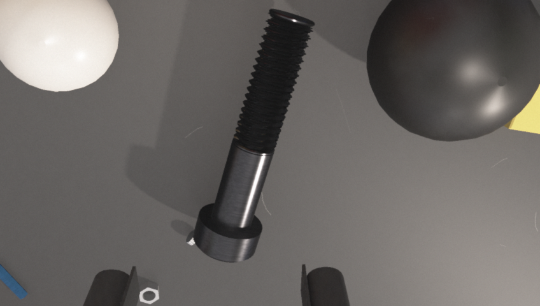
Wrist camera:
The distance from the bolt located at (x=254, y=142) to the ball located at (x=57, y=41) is 8.5 cm.
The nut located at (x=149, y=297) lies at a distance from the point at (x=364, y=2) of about 18.2 cm.
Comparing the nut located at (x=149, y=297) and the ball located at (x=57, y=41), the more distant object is the nut.
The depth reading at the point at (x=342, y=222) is 25.7 cm.
